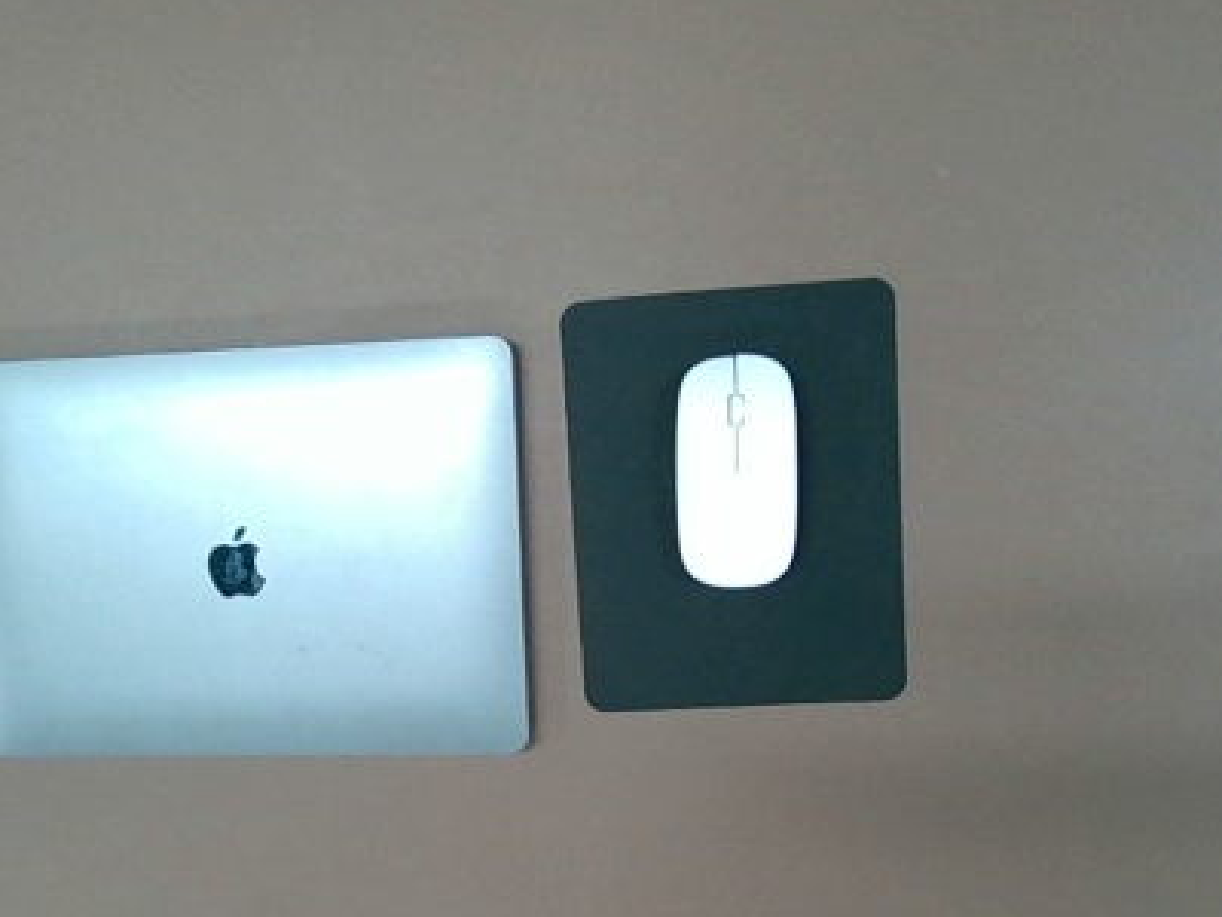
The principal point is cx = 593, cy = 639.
What is the camera-relative position of the silver laptop, in mm, with the axes x right, y down, z forward?
Answer: (-187, -46, 617)
How is the mouse positioned relative to the camera? Give its x, y, z in mm, where the axes are x right, y down, z forward.
Answer: (71, -118, 582)
